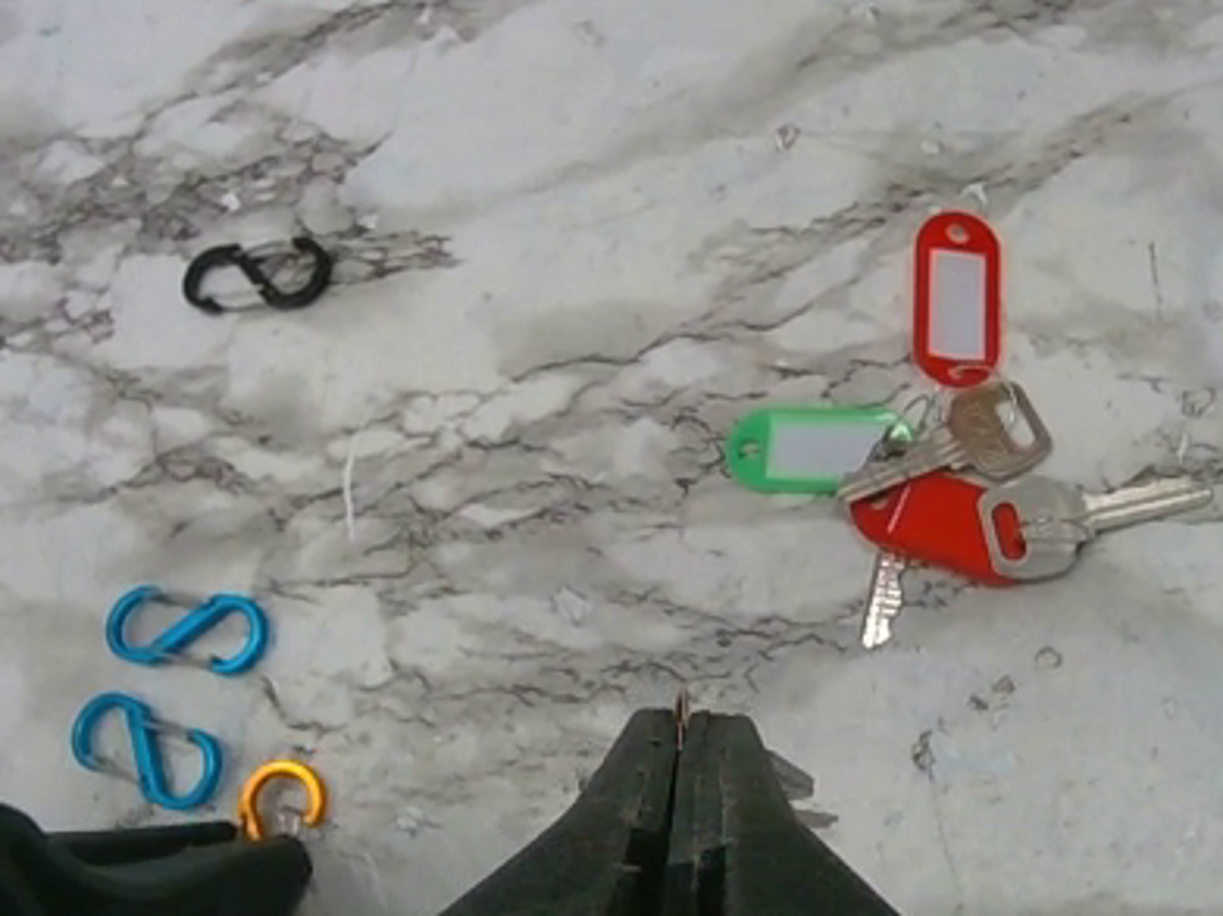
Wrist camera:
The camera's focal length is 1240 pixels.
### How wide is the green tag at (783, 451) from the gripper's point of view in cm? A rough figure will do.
about 2 cm

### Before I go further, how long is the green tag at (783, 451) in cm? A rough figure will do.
about 4 cm

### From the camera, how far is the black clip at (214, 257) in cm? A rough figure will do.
about 38 cm

